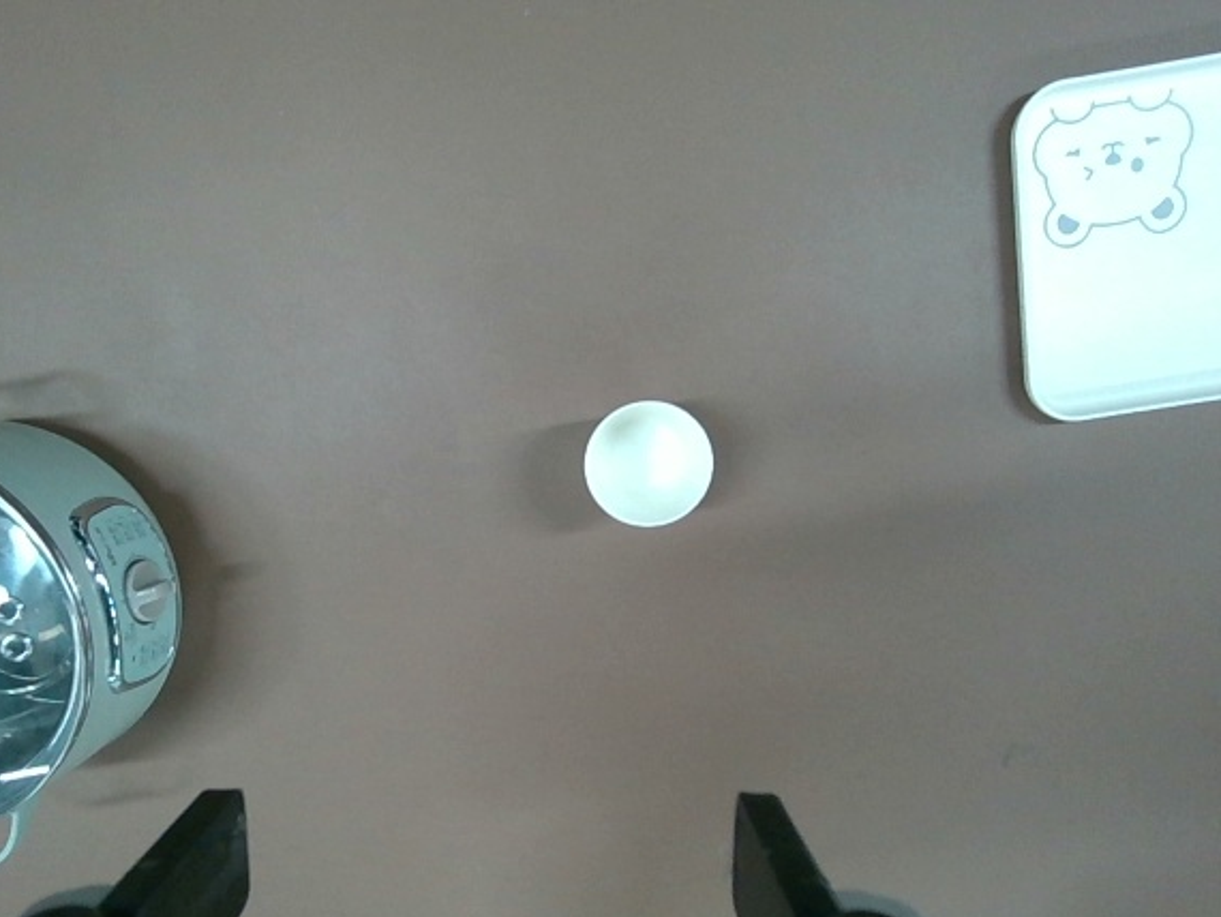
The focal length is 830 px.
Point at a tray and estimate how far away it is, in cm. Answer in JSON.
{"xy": [1119, 148], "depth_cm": 54.5}
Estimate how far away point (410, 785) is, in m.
0.633
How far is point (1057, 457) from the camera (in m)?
0.582
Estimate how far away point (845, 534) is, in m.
0.594
